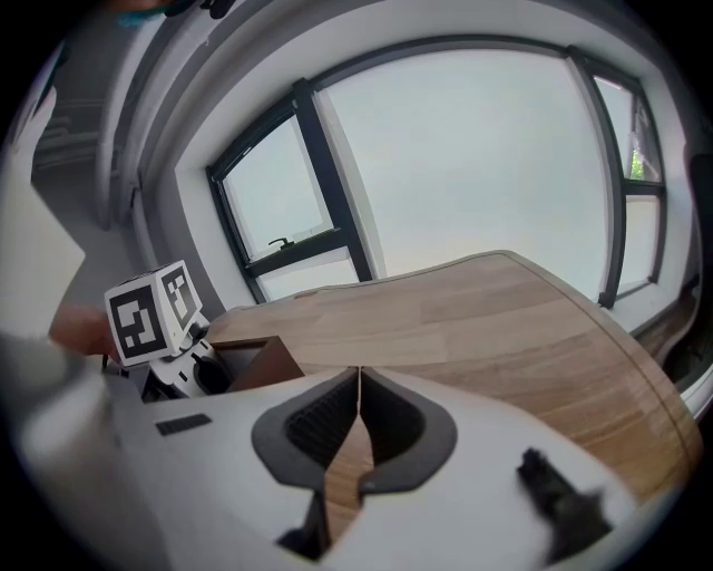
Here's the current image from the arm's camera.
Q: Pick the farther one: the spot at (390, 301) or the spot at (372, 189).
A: the spot at (372, 189)
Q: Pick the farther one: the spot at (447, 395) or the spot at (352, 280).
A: the spot at (352, 280)
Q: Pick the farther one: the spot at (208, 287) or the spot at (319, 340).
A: the spot at (208, 287)
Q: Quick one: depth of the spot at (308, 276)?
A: 107.8 cm
